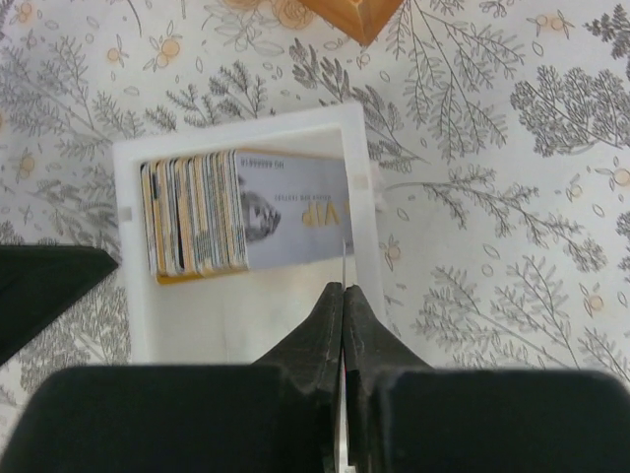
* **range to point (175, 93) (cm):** 29
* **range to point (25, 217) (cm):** 31
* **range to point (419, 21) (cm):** 25
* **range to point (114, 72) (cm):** 30
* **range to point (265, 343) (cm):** 27
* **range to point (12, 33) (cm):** 32
